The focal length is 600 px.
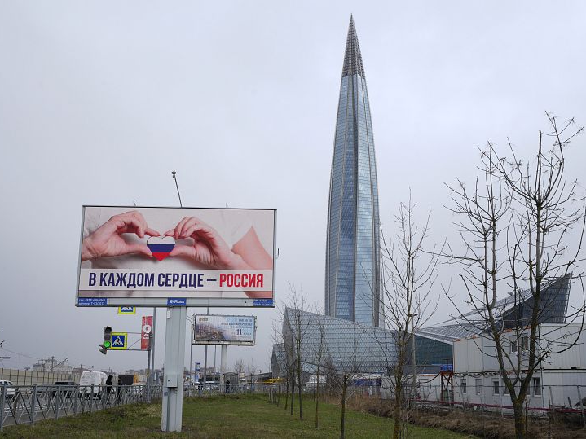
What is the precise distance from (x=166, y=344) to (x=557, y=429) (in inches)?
629

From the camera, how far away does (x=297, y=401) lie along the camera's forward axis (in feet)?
188

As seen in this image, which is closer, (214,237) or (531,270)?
(531,270)

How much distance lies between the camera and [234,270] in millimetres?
22735

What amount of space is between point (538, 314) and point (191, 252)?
52.8ft

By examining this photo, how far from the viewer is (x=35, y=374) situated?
6173cm

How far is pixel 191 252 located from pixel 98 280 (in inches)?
141

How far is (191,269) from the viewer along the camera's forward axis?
22.6m

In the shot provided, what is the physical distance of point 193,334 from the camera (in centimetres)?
7269

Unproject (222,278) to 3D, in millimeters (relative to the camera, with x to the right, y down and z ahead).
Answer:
(-2663, 2237, 22626)

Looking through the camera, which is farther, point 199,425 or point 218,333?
point 218,333

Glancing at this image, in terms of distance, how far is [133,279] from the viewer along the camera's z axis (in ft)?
73.4

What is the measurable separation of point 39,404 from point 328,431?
11.9 m

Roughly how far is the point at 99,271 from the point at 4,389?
17.8ft

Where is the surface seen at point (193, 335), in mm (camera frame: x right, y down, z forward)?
(-11997, 13969, 72693)

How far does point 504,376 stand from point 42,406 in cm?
1882

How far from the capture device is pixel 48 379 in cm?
6558

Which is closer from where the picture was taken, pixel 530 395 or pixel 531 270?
pixel 531 270

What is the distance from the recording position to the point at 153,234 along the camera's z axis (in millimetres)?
22816

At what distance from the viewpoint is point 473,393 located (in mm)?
48208

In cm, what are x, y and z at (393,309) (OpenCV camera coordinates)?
(250, 224, 1504)

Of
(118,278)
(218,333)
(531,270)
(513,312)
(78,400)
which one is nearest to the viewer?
(531,270)

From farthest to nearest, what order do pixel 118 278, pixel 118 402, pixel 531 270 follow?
pixel 118 402 → pixel 118 278 → pixel 531 270
